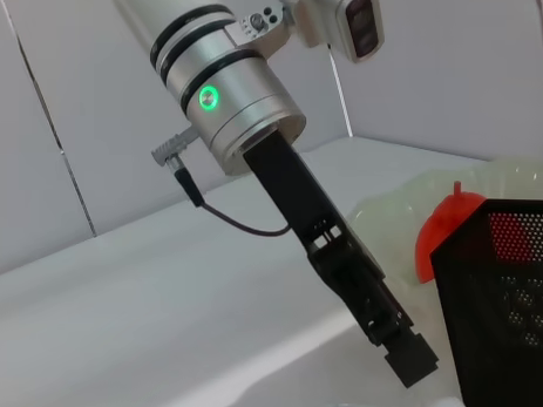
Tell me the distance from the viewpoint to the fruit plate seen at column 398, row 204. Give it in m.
Depth: 0.64 meters.
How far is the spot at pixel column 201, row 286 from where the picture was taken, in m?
Depth: 0.70 meters.
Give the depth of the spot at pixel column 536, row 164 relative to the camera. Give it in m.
The camera is 0.62 meters from the spot at pixel column 536, row 164.
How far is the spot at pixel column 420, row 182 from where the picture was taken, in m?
I'd say 0.65 meters.
